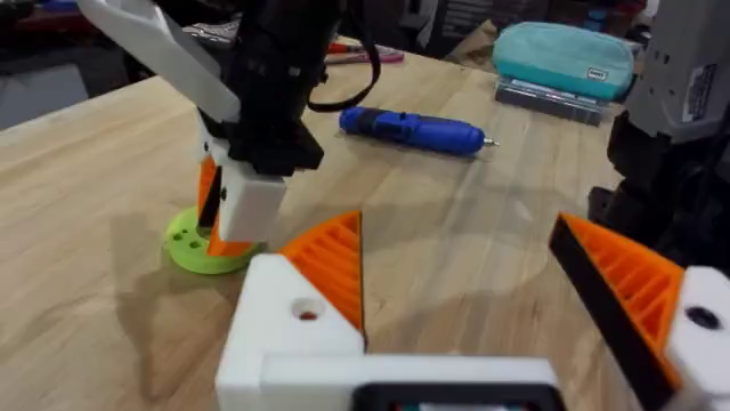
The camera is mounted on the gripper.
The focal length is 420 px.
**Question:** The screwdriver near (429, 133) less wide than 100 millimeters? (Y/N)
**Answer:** Y.

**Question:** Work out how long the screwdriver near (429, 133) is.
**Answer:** 239 millimeters.

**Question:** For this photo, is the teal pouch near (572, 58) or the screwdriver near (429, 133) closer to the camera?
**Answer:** The screwdriver.

